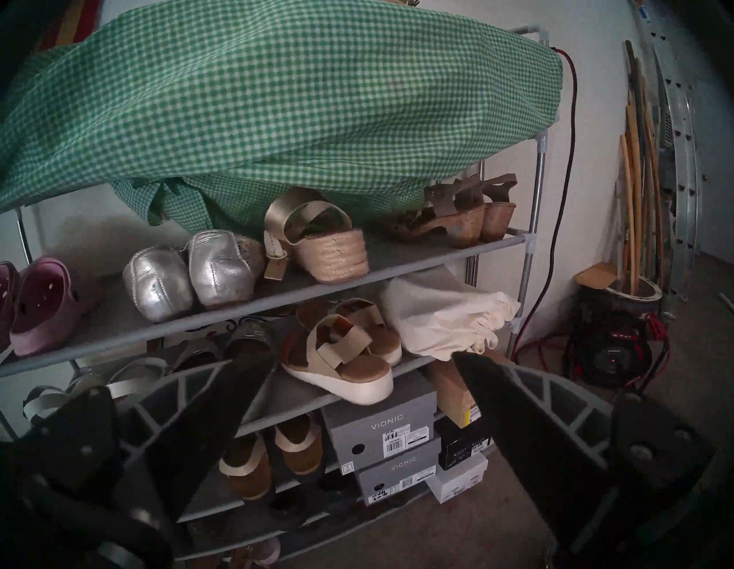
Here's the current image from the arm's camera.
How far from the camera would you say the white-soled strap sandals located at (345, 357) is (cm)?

39.1 cm.

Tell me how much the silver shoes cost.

I can't tell the price of the silver shoes from the photo.

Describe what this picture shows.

A multi-tier rack holds sandals, other shoes and shoeboxes beneath a green checked cloth, with two dark gripper fingers in the foreground and long poles leaning by the wall at right.

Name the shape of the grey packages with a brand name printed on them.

Rectangular boxes

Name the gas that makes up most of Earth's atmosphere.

Nitrogen

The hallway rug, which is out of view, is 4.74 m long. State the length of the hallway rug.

4.74 m

